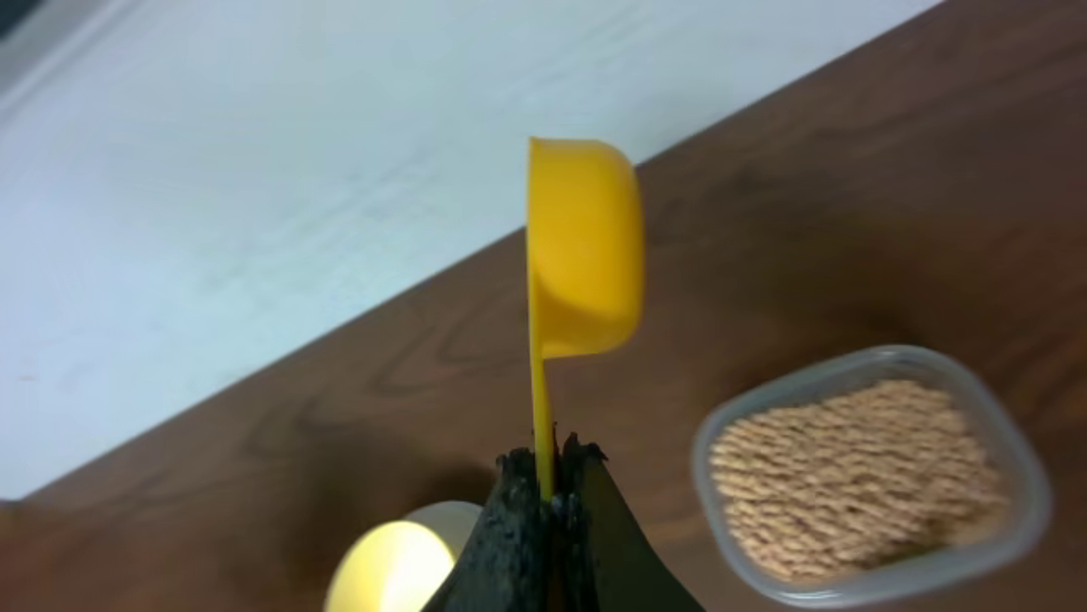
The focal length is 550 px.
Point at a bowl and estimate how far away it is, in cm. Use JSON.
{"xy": [855, 371], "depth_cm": 32.5}
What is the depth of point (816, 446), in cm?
32.9
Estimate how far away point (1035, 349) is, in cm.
34.5
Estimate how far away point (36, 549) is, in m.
0.763
